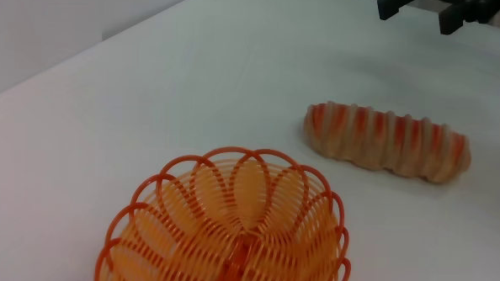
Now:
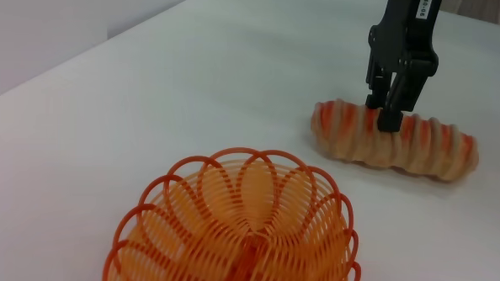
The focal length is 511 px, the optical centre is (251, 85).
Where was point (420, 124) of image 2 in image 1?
[411, 124]
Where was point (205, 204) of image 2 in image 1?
[198, 203]
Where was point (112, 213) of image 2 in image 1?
[105, 212]
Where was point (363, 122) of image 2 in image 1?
[353, 121]
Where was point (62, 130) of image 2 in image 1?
[56, 131]
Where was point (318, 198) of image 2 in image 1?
[310, 196]
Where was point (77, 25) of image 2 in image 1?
[72, 27]
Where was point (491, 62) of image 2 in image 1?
[483, 63]
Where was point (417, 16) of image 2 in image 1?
moved
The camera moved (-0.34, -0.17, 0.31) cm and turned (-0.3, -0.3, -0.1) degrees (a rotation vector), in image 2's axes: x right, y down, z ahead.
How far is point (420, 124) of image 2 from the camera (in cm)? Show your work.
Same point in image 1: (411, 124)
Lens distortion: small
With the camera's turn undone = (411, 124) rotated by (0.3, 0.3, 0.1) degrees = (414, 122)
Shift in x = 414 - 420 = -6 px, too small to triangulate
Depth: about 42.8 cm
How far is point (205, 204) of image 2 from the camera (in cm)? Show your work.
Same point in image 1: (198, 203)
Lens distortion: small
With the camera's turn undone = (198, 203) rotated by (0.3, 0.3, 0.1) degrees = (201, 200)
Shift in x = 201 - 205 = -4 px, too small to triangulate
Depth: about 34.3 cm
